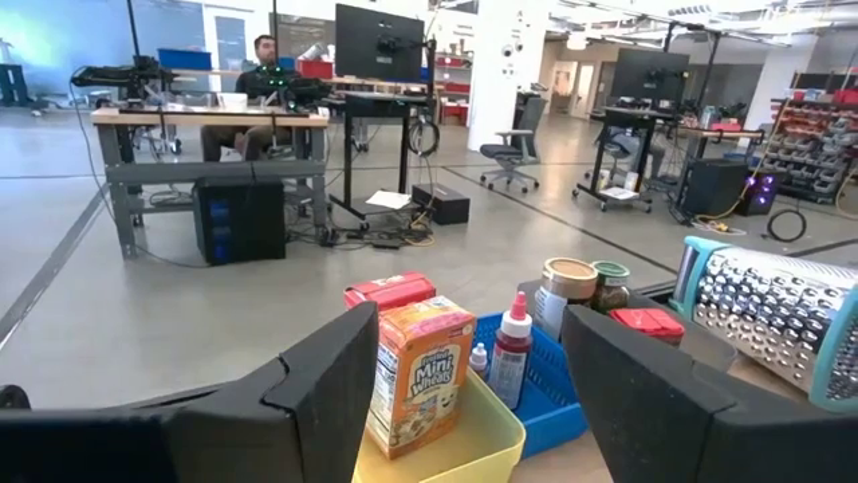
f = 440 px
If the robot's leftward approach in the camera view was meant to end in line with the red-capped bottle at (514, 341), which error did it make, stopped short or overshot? overshot
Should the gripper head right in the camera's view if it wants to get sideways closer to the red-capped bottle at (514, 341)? yes
